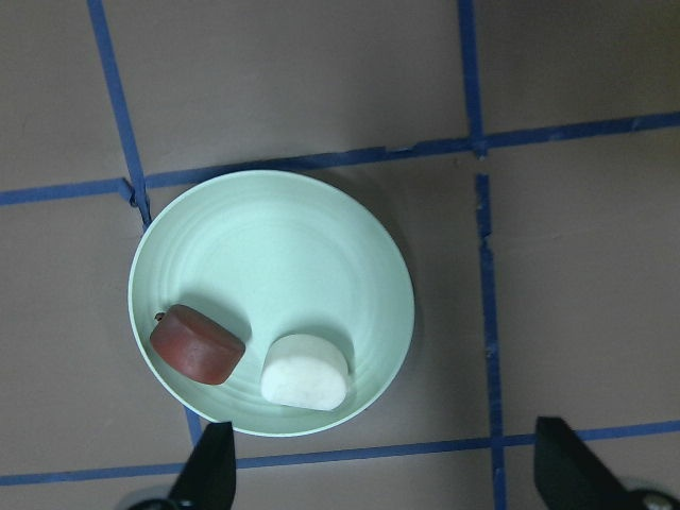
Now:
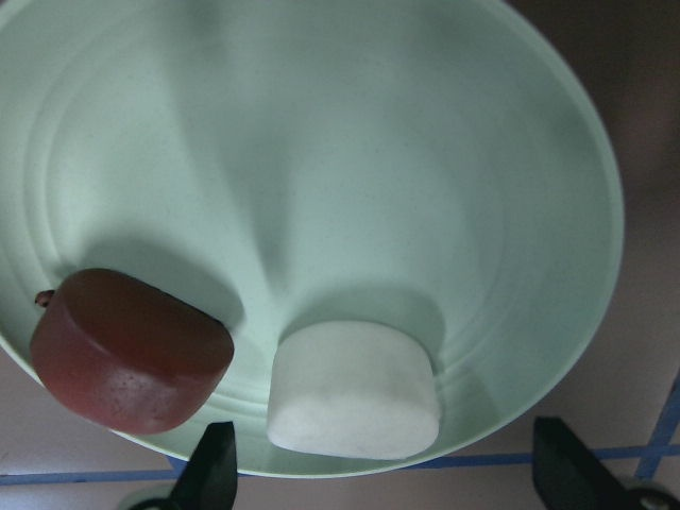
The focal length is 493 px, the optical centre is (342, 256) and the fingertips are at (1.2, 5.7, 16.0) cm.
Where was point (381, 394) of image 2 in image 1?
[314, 358]
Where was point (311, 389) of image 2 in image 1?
[282, 356]
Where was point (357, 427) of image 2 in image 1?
[303, 377]
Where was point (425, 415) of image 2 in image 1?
[338, 374]
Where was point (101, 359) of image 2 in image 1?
[188, 335]
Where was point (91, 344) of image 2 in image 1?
[184, 328]
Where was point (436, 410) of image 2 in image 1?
[345, 378]
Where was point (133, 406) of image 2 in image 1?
[199, 360]
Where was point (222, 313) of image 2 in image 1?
[240, 334]
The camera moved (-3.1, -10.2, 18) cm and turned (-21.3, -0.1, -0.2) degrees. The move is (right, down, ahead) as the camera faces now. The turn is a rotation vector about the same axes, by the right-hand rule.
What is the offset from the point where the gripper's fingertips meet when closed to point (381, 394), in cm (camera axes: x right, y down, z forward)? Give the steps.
In image 1: (314, 358)
Lens distortion: small
Without the rotation = (314, 358) rotated by (21.3, 0.1, 0.2) degrees = (315, 172)
Parallax in y = 172 - 394 = -222 px
Pixels from centre = 172 - 256 = -84 px
Depth = (focal length × move down - pixels from centre × move ahead) / parallax = (493 × (-10.2) - (-84) × 18) / (-222) = (-5028.6 - (-1512)) / (-222) = -3516.6 / (-222) = 15.8 cm
Right of the camera = (x - centre x) × depth / focal length = (381 - 342) × 15.8 / 493 = 1.2 cm
Down from the camera = (y - centre y) × depth / focal length = (394 - 256) × 15.8 / 493 = 4.4 cm
Offset = (right, down, depth) - fingertips = (1.2, 4.4, 15.8) - (1.2, 5.7, 16.0) = (0.0, -1.3, -0.2) cm
Between the fingers? maybe
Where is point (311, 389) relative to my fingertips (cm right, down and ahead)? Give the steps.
In image 1: (282, 356)
Lens distortion: small
Without the rotation = (282, 356) rotated by (21.3, 0.1, 0.2) degrees = (283, 170)
Parallax in y = 170 - 389 = -219 px
Pixels from centre = 170 - 256 = -86 px
Depth = (focal length × move down - pixels from centre × move ahead) / parallax = (493 × (-10.2) - (-86) × 18) / (-219) = (-5028.6 - (-1548)) / (-219) = -3480.6 / (-219) = 15.9 cm
Right of the camera = (x - centre x) × depth / focal length = (311 - 342) × 15.9 / 493 = -1.0 cm
Down from the camera = (y - centre y) × depth / focal length = (389 - 256) × 15.9 / 493 = 4.3 cm
Offset = (right, down, depth) - fingertips = (-1.0, 4.3, 15.9) - (1.2, 5.7, 16.0) = (-2.2, -1.4, -0.1) cm
Between the fingers? maybe
